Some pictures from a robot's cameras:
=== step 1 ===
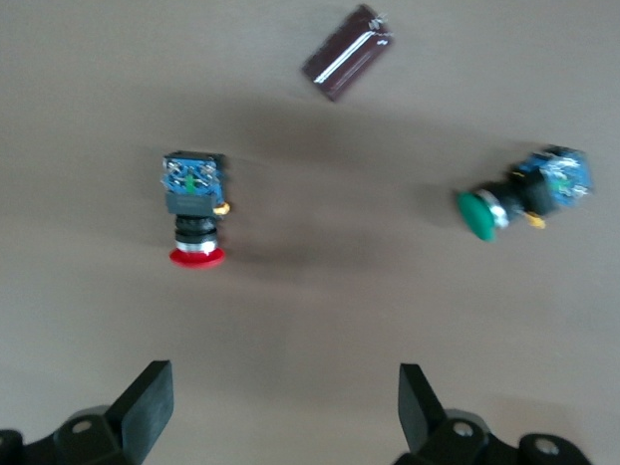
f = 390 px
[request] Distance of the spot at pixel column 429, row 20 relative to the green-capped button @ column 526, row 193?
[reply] 130 mm
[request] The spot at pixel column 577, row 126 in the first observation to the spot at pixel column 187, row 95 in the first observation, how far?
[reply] 267 mm
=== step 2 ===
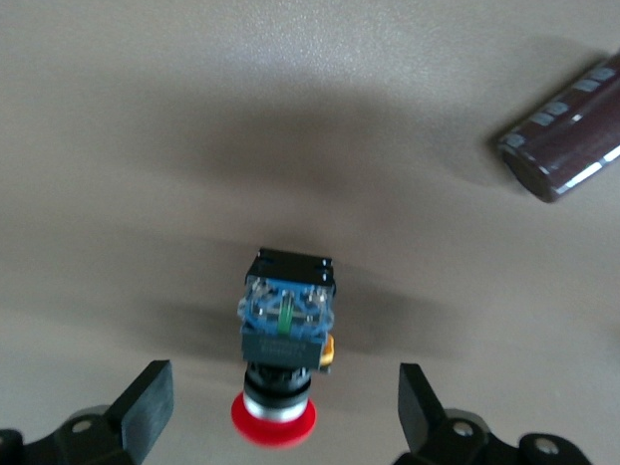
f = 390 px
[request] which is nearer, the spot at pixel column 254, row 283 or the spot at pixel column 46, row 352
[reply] the spot at pixel column 254, row 283
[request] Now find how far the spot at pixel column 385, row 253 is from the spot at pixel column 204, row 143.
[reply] 87 mm
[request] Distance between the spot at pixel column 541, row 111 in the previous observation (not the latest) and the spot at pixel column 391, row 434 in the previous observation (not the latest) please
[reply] 312 mm
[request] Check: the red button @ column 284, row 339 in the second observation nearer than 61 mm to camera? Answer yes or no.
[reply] no
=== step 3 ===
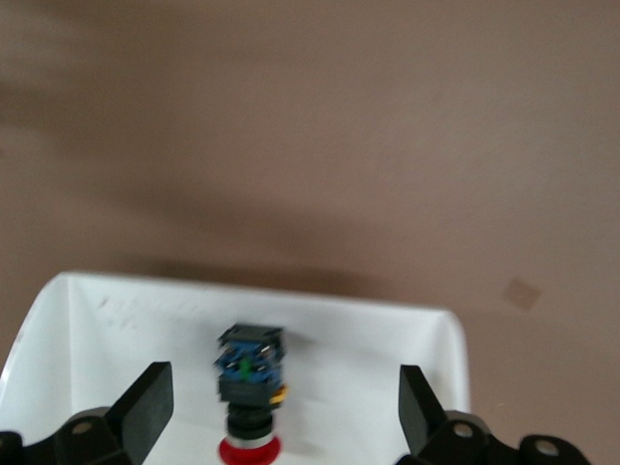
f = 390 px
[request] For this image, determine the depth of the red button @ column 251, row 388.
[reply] 252 mm
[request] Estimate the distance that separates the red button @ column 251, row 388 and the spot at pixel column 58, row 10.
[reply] 409 mm
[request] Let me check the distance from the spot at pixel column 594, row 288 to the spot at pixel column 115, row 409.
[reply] 404 mm
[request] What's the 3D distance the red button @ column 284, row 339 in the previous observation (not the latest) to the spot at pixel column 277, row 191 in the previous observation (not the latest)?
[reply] 59 mm
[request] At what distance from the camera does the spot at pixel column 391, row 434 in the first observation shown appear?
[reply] 374 mm
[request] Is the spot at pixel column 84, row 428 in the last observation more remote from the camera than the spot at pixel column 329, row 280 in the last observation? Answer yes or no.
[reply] no
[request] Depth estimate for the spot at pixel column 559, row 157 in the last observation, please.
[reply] 342 mm
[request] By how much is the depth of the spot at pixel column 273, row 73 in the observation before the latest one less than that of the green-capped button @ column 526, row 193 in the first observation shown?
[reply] 114 mm
